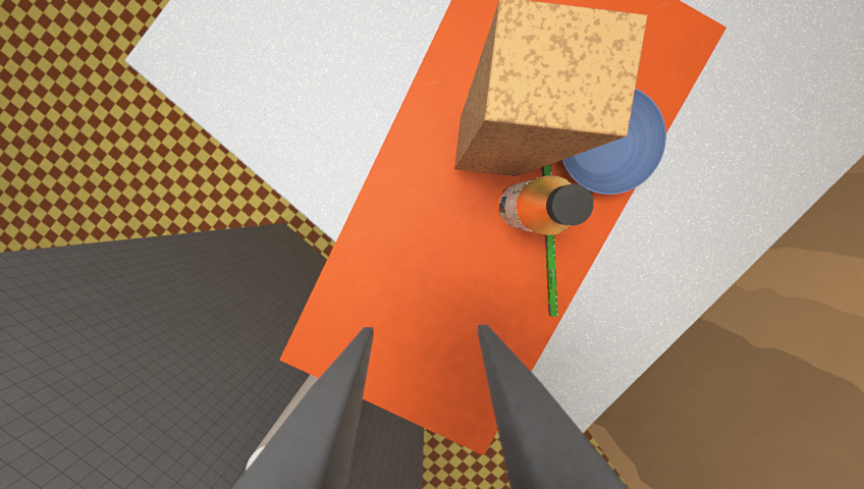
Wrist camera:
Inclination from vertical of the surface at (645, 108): 38°
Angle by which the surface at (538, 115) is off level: 0°
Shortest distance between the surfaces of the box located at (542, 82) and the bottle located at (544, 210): 9 millimeters
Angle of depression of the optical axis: 84°
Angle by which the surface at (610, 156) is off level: 0°
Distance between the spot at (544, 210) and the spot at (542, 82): 113 millimeters
